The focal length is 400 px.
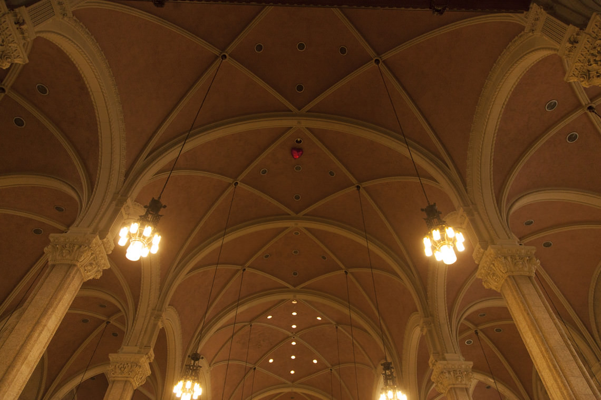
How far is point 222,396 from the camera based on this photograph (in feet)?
64.4

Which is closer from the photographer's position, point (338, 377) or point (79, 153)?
point (79, 153)

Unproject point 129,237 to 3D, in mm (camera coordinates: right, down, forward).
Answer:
(-3094, 682, 7234)

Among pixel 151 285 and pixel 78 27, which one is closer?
pixel 78 27

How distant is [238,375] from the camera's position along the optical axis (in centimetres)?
2047

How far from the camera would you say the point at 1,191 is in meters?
11.5

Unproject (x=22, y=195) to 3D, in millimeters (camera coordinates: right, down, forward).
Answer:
(-8114, -146, 11672)

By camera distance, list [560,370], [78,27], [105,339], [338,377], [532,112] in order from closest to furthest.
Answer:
[560,370], [78,27], [532,112], [105,339], [338,377]

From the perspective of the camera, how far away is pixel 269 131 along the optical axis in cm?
1212

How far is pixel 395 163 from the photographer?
39.2 feet

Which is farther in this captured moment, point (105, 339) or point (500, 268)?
point (105, 339)

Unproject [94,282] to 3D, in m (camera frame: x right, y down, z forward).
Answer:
(-7.29, 2.92, 14.17)

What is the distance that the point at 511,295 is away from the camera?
7.64 meters

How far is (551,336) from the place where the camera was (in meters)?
6.66

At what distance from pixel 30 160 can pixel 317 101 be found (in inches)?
311

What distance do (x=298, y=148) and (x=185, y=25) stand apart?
4834 mm

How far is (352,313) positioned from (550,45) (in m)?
13.2

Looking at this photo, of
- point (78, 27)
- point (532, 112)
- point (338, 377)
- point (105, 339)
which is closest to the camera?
point (78, 27)

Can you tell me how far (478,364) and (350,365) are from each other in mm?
6273

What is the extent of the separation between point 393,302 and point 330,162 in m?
6.36

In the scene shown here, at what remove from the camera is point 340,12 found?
945 centimetres

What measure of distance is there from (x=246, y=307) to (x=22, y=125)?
11.1 meters

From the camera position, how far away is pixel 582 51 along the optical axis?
556cm
